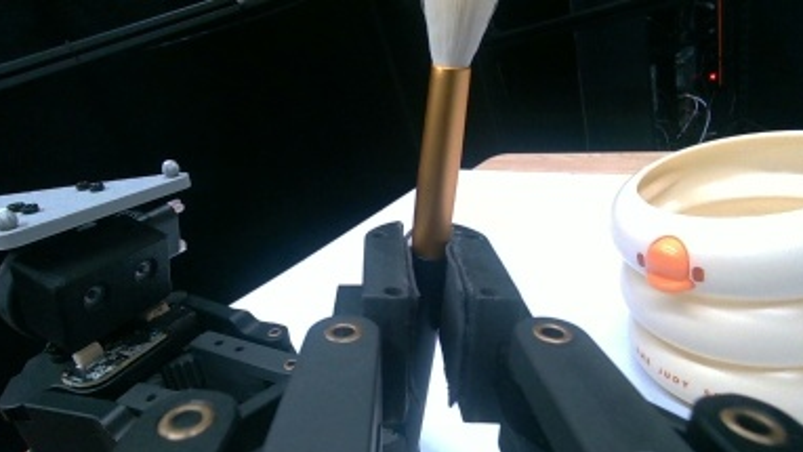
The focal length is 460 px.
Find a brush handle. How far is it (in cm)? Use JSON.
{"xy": [450, 78], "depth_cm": 9.1}
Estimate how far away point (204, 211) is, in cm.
113.9
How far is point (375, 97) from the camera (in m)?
1.392
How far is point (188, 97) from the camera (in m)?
1.068
